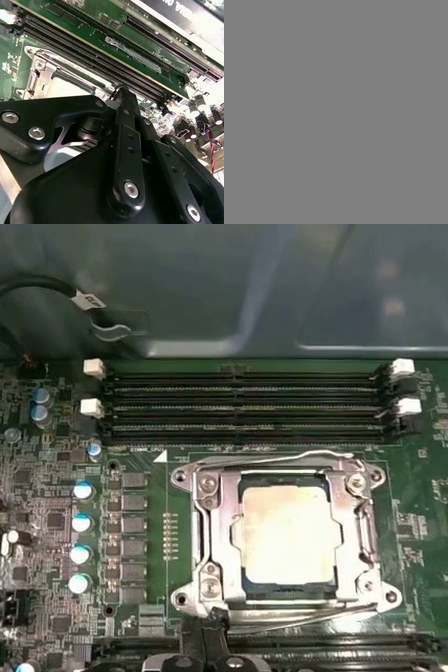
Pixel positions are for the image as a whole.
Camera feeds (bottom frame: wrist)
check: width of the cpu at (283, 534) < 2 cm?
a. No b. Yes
a

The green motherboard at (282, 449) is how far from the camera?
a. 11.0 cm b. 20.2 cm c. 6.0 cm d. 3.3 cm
b

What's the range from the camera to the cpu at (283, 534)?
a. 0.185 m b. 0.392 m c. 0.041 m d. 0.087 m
a

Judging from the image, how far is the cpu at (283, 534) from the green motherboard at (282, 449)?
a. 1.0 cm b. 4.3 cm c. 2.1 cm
b

